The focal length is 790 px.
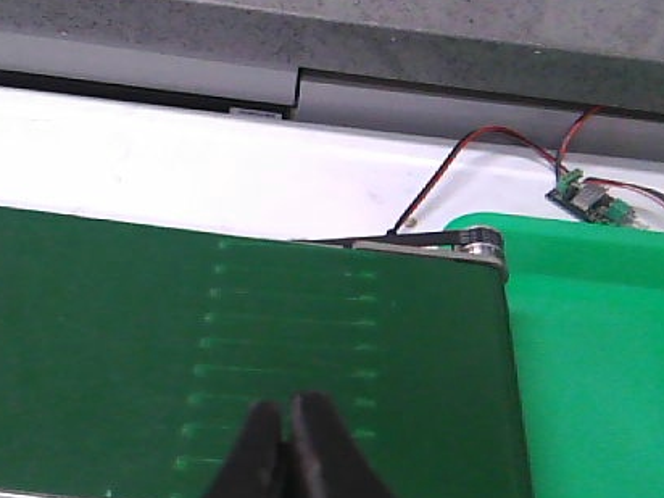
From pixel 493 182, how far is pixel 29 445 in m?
0.353

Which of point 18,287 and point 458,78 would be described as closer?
point 18,287

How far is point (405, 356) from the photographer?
359 millimetres

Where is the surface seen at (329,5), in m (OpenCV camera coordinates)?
(-0.002, -0.157, 0.510)

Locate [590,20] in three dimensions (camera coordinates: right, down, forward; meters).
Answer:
(0.168, -0.149, 0.527)

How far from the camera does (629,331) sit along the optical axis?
465 millimetres

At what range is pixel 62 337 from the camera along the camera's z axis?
1.136 feet

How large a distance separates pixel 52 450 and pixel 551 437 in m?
0.245

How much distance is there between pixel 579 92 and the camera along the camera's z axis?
1.709 feet

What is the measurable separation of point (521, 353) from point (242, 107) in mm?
268

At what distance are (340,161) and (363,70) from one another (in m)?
0.064

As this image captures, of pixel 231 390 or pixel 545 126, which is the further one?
pixel 545 126

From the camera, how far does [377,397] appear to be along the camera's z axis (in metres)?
0.344

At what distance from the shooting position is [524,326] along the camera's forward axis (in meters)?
0.460

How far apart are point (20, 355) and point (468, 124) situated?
352 millimetres

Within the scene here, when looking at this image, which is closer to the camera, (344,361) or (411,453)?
(411,453)

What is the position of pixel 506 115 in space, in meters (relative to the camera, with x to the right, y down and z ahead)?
(0.122, -0.093, 0.557)

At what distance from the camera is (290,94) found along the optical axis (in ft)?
1.845

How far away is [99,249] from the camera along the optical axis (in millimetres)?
384

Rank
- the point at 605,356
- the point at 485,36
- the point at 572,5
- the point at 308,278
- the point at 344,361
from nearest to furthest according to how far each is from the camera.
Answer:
the point at 344,361 → the point at 308,278 → the point at 605,356 → the point at 485,36 → the point at 572,5

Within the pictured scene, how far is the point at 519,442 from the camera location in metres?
0.335

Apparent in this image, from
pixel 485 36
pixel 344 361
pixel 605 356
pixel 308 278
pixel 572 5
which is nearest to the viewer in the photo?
pixel 344 361
